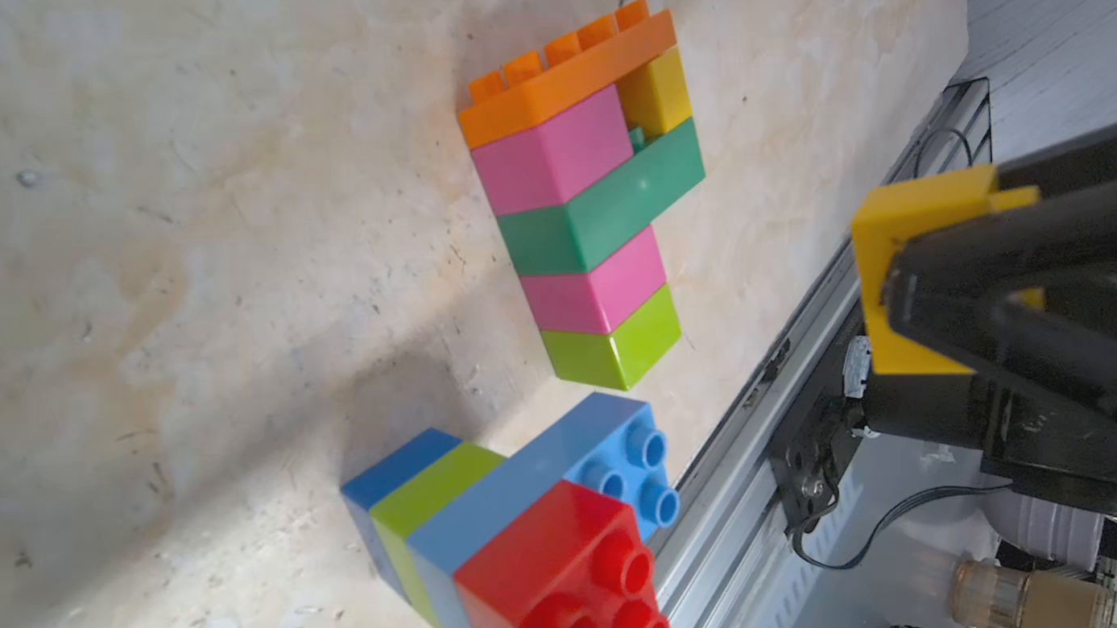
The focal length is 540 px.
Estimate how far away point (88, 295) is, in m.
0.105
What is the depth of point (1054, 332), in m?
0.084
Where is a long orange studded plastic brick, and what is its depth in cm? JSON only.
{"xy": [593, 55], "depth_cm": 13.7}
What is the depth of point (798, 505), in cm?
29.5
